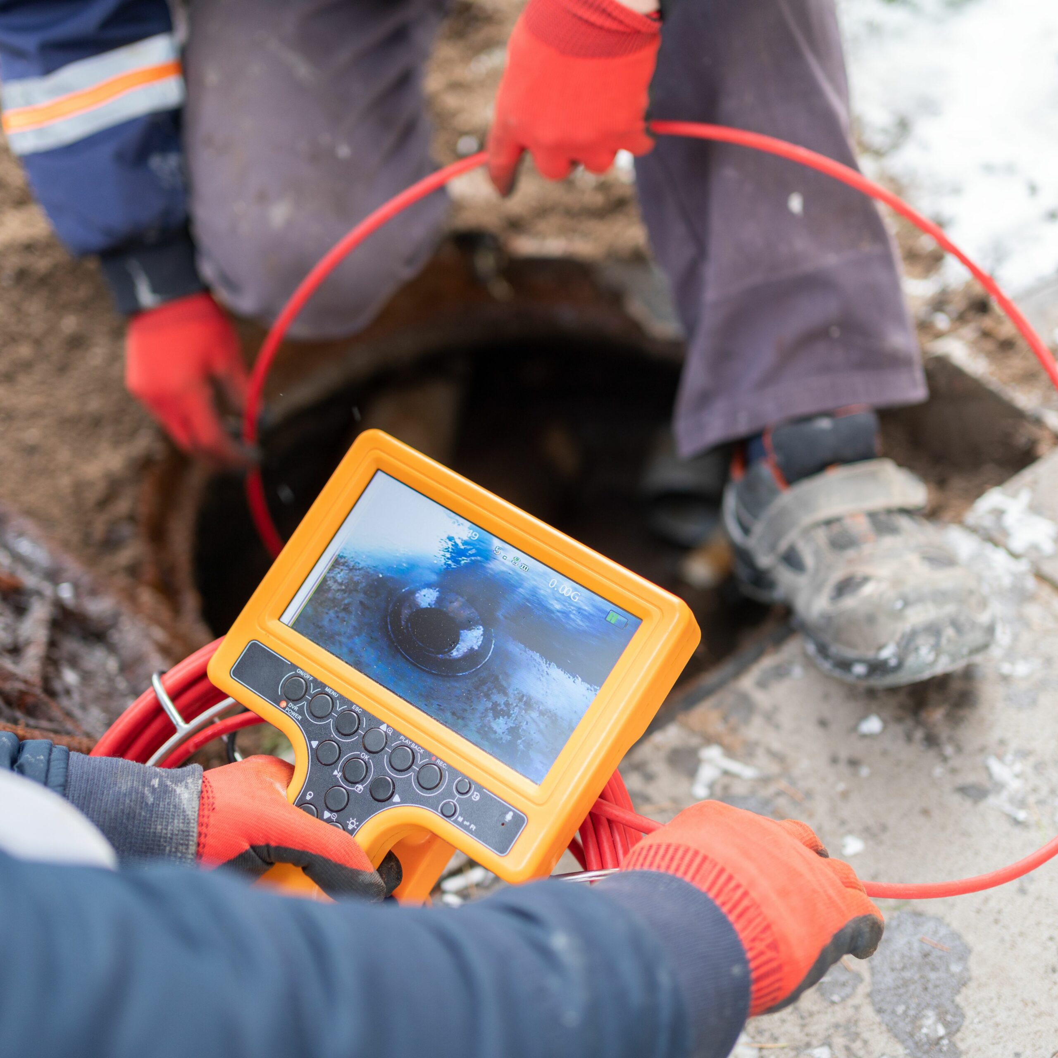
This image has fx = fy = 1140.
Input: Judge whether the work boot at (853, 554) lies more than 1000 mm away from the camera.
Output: no
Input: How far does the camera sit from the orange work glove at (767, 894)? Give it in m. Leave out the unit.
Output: 0.539
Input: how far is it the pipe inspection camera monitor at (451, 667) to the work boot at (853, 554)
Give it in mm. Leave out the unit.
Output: 304
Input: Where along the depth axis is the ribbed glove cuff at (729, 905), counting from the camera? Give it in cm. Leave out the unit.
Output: 53.4
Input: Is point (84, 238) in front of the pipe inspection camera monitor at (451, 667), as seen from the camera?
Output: no
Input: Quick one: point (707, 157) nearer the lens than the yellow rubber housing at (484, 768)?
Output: no
